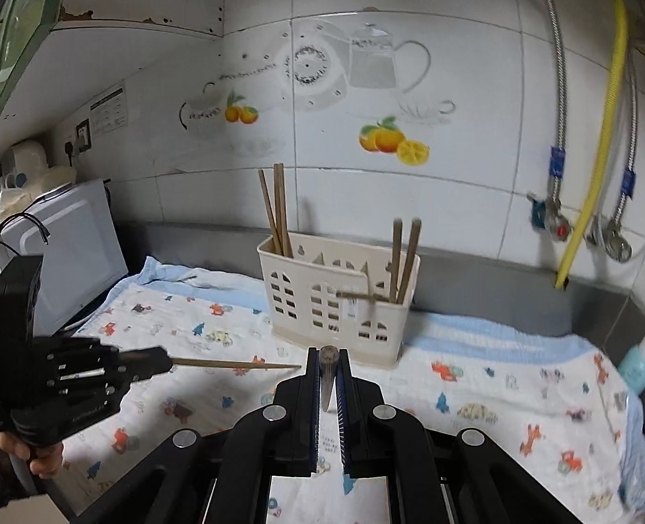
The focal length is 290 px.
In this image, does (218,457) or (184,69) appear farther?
(184,69)

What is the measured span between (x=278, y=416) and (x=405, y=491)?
4.0 cm

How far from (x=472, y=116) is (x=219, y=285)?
508 mm

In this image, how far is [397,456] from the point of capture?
0.186ft

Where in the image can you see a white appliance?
(67, 248)

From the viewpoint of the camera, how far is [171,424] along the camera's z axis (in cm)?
27.4

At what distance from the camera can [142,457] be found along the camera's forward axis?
226mm

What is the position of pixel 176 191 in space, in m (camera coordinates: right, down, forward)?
(-0.298, -0.149, 0.529)

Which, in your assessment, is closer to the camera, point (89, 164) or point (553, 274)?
point (553, 274)

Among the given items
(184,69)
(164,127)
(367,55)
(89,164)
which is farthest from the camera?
(89,164)

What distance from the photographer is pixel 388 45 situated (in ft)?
1.008

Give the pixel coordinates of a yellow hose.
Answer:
[605,132]

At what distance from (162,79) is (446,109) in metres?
0.507

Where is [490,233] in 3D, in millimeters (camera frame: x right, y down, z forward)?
(253, -47, 384)

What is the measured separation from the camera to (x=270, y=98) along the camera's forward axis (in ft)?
1.288

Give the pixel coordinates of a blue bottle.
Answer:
(639, 365)

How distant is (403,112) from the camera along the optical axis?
1.146 ft

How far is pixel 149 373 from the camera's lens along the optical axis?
189 millimetres

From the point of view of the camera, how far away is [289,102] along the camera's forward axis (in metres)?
0.389

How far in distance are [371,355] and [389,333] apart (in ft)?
0.155
